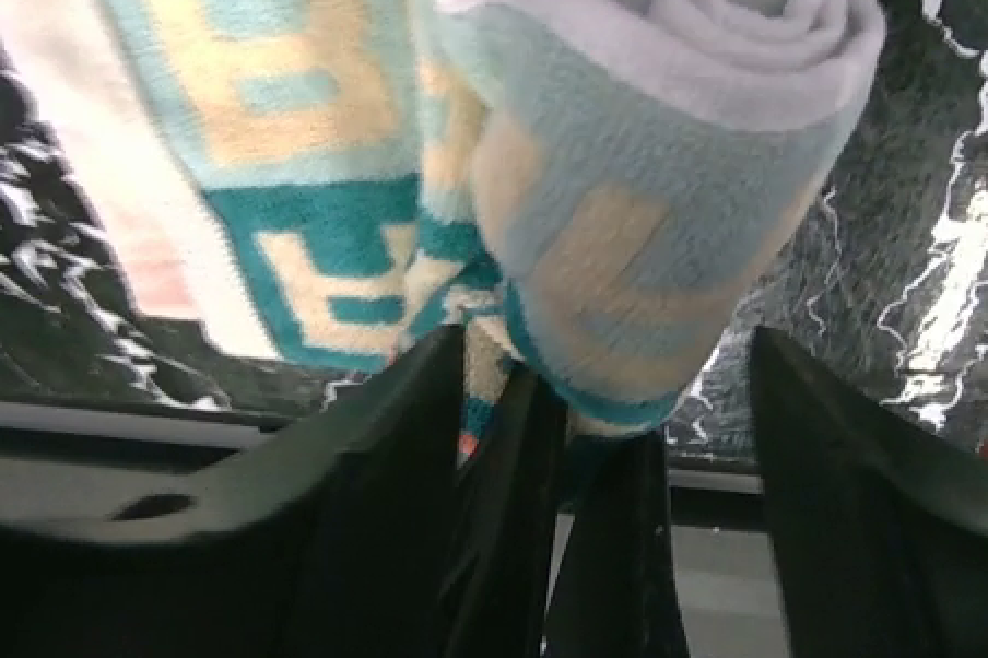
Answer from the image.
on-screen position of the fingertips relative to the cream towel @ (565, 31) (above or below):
Below.
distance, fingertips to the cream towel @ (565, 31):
6.4 cm.
